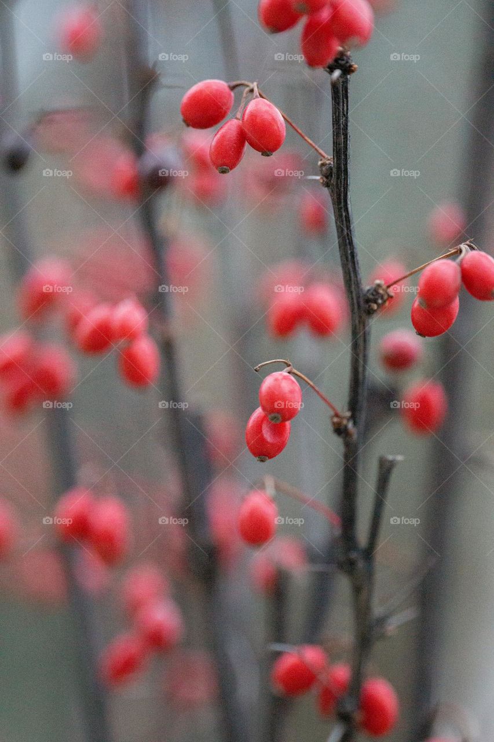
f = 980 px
the red berry located at (109,530) distance from viewpoint = 17.9 centimeters.
further back: the cluster of red berries located at (335,688) or the spot at pixel (274,393) = The cluster of red berries located at (335,688).
depth difference (the spot at pixel (98,170) farther than the spot at pixel (359,574)) = 7.5 centimeters.
the spot at pixel (326,316) camera depth = 17.9 centimeters.
the spot at pixel (359,574) to the cluster of red berries located at (335,688) dist = 2.9 centimeters.
straight-line distance the spot at pixel (98,170) to the red berry located at (109,530) = 8.1 centimeters.
